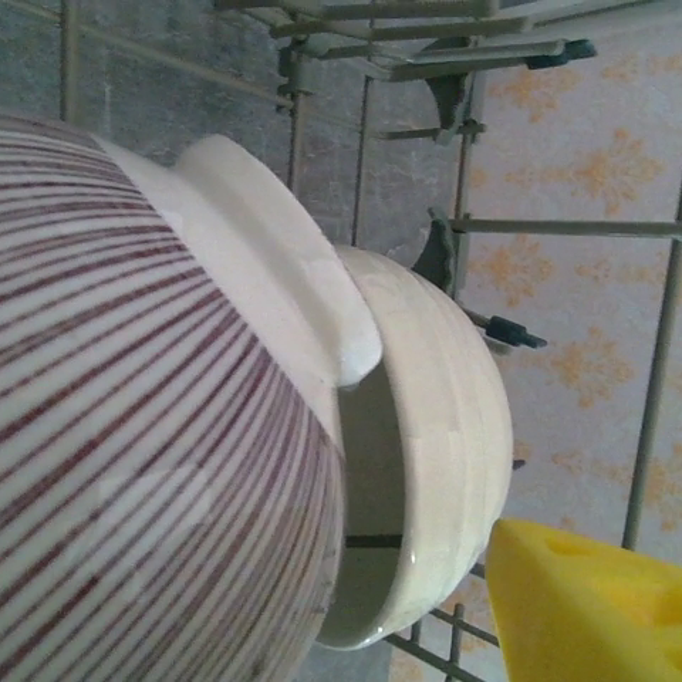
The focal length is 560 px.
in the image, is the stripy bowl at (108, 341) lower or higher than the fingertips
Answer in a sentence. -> The stripy bowl at (108, 341) is higher in the image.
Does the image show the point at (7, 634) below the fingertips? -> Yes.
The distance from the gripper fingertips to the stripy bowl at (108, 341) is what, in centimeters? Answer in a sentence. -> The stripy bowl at (108, 341) is located 5.3 cm from the end effector's fingertips.
